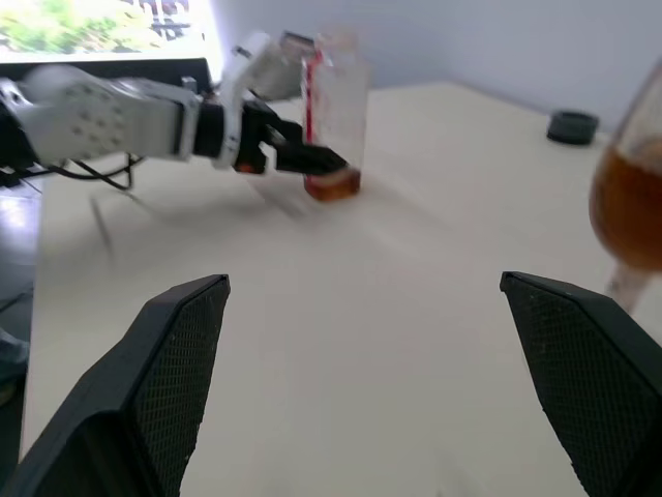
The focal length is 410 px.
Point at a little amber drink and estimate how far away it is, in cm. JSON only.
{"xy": [333, 186], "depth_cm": 42.8}
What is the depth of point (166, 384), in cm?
6.6
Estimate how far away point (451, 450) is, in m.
0.209
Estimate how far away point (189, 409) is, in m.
0.075
